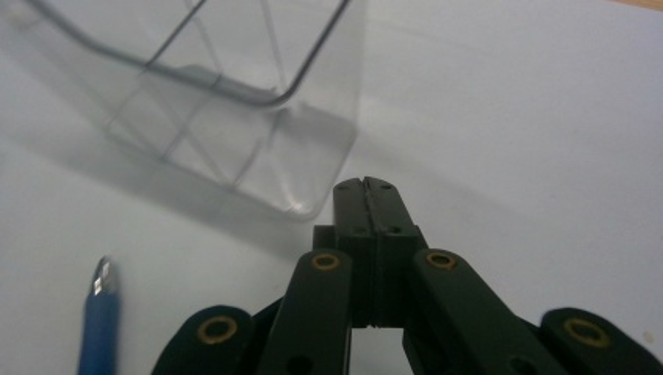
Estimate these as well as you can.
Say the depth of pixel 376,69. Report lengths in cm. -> 19.0cm
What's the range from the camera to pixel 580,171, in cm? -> 16.0cm
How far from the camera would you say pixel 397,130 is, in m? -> 0.173m
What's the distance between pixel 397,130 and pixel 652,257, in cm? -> 12.1cm
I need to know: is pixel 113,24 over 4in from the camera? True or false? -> True
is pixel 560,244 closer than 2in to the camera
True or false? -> False
